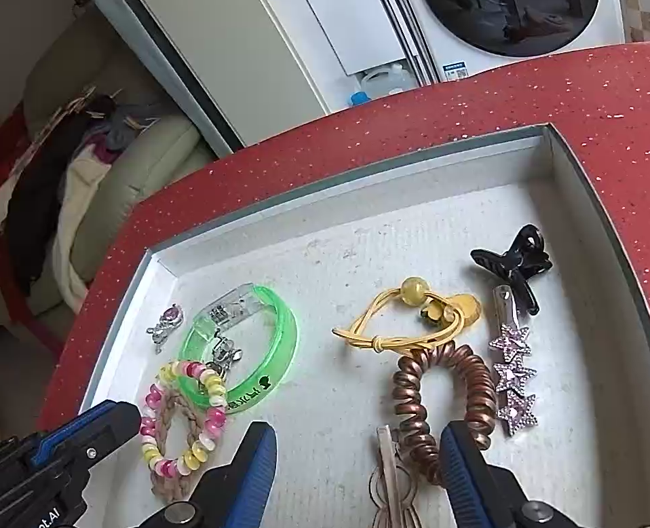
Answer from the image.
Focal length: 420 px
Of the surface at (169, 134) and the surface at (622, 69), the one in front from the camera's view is the surface at (622, 69).
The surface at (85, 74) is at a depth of 1228 mm.
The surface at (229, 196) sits 379 mm from the camera.
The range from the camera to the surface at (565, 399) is 131 mm.
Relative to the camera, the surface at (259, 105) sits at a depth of 1001 mm.
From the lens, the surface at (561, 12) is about 853 mm away.
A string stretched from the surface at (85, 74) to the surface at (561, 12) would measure 1522 mm.
